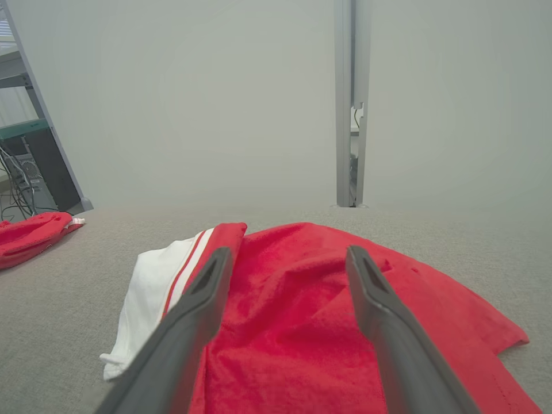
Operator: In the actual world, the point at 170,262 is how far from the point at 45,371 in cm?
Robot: 13.7 centimeters
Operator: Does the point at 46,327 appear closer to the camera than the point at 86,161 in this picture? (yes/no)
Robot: Yes
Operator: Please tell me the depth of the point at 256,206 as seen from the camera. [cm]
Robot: 52.4 centimeters
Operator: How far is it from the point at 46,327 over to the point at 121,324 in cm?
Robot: 9.0 centimeters
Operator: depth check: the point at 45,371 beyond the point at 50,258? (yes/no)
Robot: No
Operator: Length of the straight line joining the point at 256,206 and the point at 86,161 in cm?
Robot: 83.9 centimeters
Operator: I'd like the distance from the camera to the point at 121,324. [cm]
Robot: 25.7 centimeters
